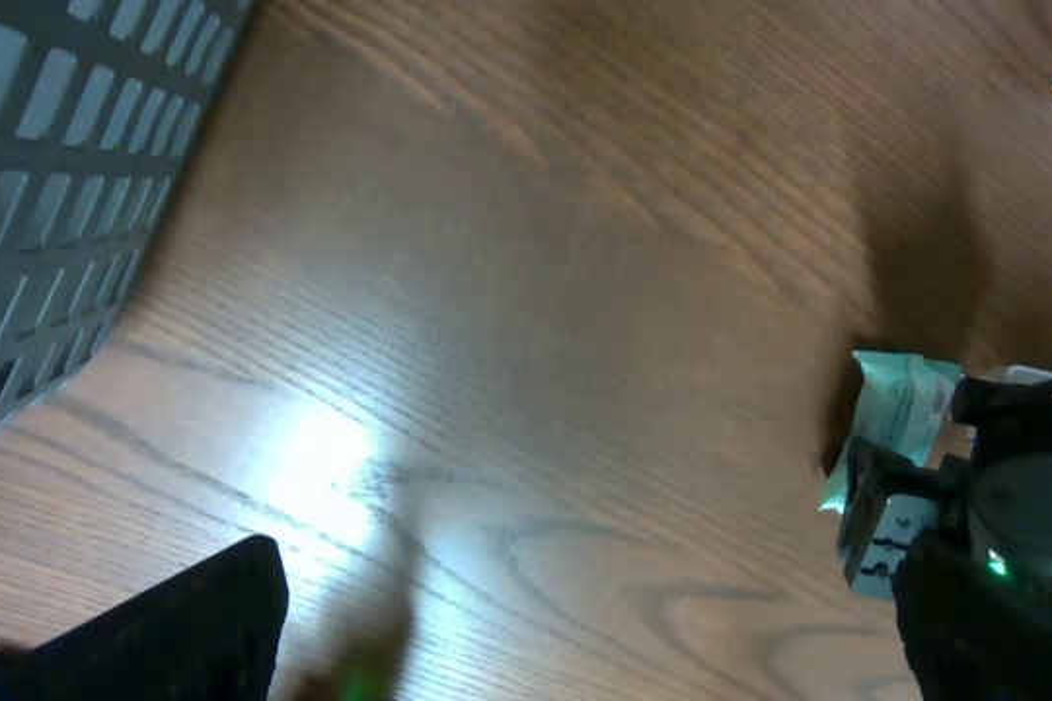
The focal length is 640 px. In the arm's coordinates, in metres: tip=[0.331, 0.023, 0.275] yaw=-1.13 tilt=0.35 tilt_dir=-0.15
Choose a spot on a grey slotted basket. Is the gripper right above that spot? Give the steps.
Grey slotted basket: pixel (88, 74)
Going straight down, the gripper lands at: (486, 327)
Offset right in the image ≈ -0.126 m
Offset up in the image ≈ 0.099 m
Image right, in the arm's axes = (cos(yaw), sin(yaw)) = (cos(-1.13), sin(-1.13)) = (0.427, -0.904)
Image up, in the arm's axes = (-sin(yaw), cos(yaw)) = (0.904, 0.427)
Move = offset right * image right + offset up * image up = -0.126 * (0.427, -0.904) + 0.099 * (0.904, 0.427) = (0.036, 0.156) m
New position = tip + move = (0.331, 0.023) + (0.036, 0.156) = (0.367, 0.179) m
Length of the move = sqrt(0.036^2 + 0.156^2) = 0.160 m
Lined up (within 0.02 m)? 0.160 >= 0.02, so no
